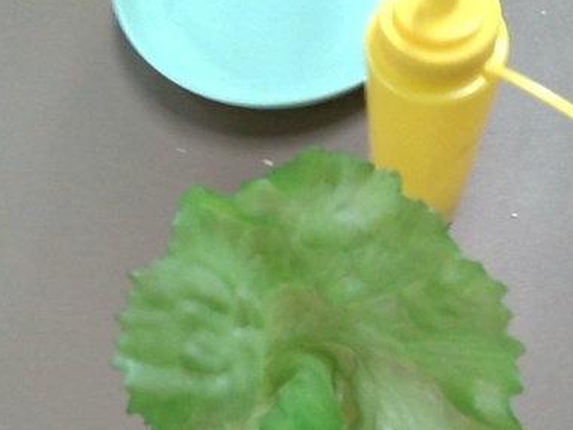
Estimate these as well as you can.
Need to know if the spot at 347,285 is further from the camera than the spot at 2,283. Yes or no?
no
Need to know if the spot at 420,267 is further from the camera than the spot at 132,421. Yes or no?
no
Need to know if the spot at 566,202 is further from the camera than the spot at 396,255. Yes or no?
yes
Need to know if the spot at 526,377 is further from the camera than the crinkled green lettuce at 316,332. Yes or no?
yes
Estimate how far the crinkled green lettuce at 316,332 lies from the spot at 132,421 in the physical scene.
roughly 7.3 inches
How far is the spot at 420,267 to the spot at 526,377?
roughly 6.2 inches
